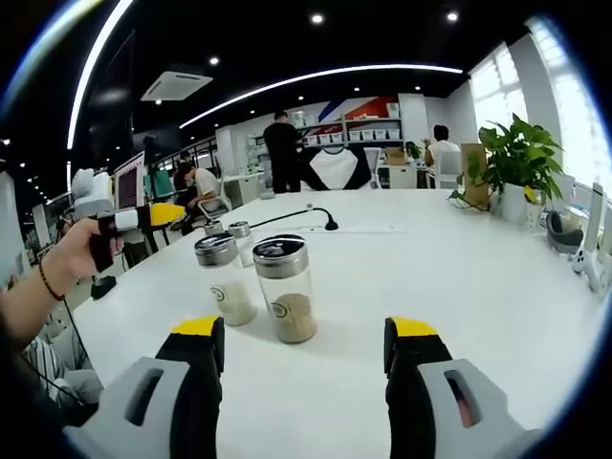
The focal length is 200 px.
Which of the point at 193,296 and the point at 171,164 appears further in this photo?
the point at 171,164

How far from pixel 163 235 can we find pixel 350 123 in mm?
4623

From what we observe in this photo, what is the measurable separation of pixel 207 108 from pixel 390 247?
495.5cm

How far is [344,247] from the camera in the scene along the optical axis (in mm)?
440

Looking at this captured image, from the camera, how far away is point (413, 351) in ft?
0.203

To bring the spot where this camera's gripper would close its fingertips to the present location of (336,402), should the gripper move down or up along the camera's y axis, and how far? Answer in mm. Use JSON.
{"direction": "down", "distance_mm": 104}

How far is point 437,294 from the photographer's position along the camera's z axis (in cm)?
24.3

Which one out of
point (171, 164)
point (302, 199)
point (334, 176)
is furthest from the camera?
point (171, 164)

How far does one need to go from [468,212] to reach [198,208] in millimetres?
2384

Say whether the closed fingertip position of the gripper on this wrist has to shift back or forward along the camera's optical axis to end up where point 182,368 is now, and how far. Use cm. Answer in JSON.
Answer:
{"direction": "back", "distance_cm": 7.5}

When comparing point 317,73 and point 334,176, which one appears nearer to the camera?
point 334,176

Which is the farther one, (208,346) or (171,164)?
(171,164)

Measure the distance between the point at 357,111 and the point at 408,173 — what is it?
9.984 ft

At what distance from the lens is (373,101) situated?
13.600 feet

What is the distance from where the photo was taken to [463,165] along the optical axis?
23.76 inches

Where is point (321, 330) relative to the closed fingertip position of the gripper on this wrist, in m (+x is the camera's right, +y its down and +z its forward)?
(0.011, 0.070, 0.100)

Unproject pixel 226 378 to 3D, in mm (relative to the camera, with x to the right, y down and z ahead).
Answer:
(-86, 163, 165)

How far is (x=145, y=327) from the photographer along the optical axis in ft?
0.750

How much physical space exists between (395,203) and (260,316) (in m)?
0.664

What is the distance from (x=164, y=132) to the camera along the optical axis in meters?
1.489

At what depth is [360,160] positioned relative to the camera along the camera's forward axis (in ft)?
4.029

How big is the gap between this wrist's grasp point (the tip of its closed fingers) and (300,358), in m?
0.109

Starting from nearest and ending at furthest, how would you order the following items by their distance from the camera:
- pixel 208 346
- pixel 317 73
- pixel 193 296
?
pixel 208 346 → pixel 193 296 → pixel 317 73

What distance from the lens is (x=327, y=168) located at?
1.261m

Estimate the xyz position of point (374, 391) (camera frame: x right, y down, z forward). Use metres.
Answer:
(0.066, 0.154, 0.137)

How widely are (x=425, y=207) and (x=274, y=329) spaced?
670 millimetres

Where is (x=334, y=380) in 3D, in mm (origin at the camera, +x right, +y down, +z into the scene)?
(30, 150, 159)
